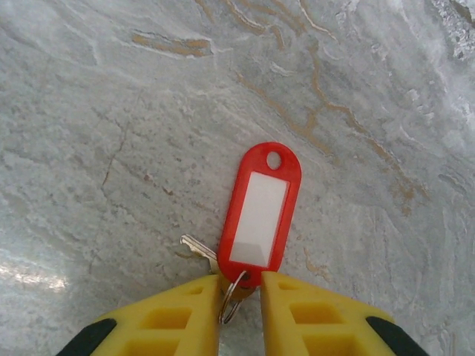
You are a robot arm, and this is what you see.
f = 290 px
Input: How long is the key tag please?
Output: 49 mm.
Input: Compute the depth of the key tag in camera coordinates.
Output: Estimated at 98 mm.
